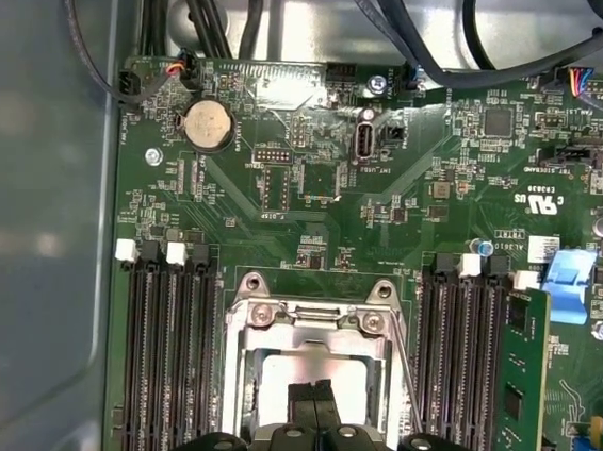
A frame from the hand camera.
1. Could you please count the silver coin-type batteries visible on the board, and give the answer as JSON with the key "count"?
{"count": 1}
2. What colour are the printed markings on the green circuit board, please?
White letters and lines
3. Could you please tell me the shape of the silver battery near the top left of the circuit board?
Round, like a coin
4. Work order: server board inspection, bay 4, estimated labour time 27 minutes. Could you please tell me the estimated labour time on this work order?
The estimated labour time is 27 minutes.
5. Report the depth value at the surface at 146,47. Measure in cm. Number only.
19.4
